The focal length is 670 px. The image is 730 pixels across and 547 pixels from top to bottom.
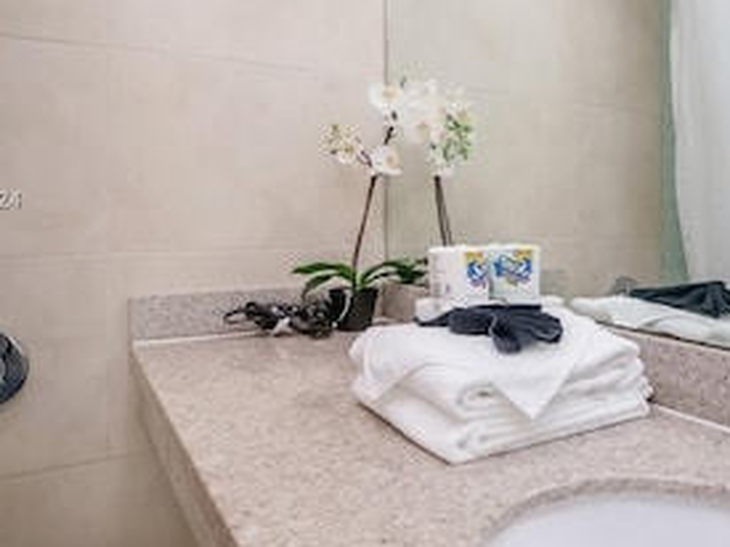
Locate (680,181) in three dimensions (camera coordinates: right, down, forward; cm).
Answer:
(47, -13, 91)

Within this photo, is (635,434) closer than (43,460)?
Yes

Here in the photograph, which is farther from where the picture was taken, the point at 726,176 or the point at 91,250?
the point at 91,250

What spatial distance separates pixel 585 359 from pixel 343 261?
0.84m

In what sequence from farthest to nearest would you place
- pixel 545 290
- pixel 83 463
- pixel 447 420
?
pixel 83 463
pixel 545 290
pixel 447 420

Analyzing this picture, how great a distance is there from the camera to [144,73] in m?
1.37

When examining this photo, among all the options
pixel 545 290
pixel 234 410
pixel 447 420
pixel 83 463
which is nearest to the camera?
pixel 447 420

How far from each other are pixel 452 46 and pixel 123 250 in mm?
760

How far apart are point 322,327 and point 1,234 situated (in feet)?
1.83

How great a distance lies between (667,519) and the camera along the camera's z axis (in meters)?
0.64

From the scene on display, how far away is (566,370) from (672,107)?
0.46 m

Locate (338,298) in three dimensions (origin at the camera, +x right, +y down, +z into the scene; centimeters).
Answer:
(-4, 5, 143)

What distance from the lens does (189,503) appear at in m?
0.83

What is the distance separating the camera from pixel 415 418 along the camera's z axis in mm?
787

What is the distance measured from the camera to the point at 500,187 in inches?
53.2

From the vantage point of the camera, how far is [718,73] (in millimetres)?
837

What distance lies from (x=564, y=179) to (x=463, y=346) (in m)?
0.51

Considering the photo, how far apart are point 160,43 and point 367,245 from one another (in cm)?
58

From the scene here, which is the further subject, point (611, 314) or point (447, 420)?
point (611, 314)

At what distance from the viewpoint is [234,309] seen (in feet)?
4.77

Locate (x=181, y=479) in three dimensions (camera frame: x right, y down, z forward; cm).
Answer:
(-19, 23, 87)

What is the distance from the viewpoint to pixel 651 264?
0.96 metres

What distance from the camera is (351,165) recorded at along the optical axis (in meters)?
1.52
